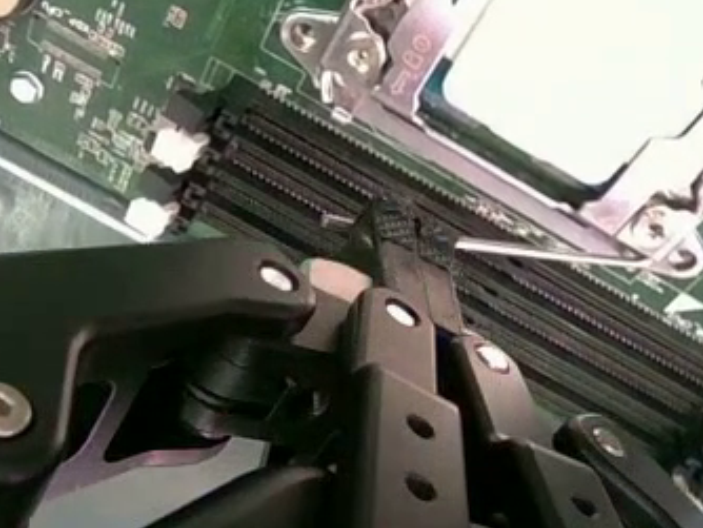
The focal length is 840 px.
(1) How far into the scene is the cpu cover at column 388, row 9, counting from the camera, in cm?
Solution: 16.2 centimeters
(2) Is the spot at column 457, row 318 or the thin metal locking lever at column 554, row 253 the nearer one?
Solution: the spot at column 457, row 318
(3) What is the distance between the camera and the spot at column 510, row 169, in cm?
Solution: 17.5 centimeters
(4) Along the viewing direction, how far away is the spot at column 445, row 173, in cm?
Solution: 18.0 centimeters
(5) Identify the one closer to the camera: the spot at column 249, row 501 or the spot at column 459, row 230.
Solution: the spot at column 249, row 501
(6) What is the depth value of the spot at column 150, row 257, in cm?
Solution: 10.2 centimeters
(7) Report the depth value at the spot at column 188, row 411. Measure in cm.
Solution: 10.7 centimeters
